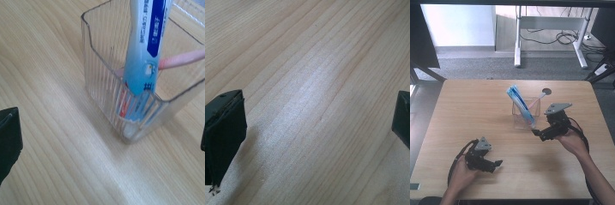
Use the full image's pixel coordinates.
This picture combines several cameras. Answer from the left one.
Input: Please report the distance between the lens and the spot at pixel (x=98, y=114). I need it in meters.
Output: Roughly 0.233 m from the viewpoint.
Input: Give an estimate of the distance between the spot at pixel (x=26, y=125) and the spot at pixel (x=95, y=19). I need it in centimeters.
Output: I'd say 14.1 cm.
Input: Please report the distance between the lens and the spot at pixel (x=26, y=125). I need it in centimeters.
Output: Depth: 21.7 cm.
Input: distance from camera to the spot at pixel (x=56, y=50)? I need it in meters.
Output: 0.283 m, roughly.
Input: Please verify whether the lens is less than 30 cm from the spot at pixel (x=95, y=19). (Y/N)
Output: Y.
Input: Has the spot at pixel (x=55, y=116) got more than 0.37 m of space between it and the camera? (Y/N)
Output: N.
